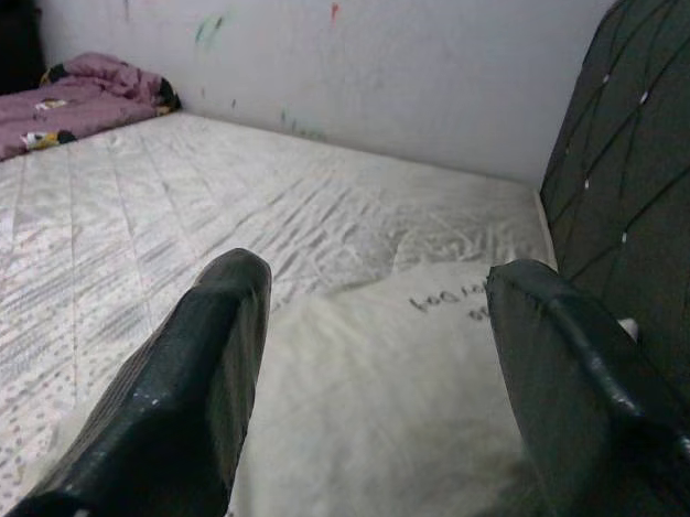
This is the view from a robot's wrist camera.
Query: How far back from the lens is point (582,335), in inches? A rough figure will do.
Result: Around 3 in
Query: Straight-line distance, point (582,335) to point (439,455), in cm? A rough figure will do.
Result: Around 31 cm
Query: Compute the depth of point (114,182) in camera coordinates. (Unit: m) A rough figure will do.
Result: Around 1.05 m
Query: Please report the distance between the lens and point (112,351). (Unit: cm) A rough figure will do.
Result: Around 60 cm
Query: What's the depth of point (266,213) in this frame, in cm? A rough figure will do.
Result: Around 99 cm
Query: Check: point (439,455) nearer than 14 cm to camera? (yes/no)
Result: No
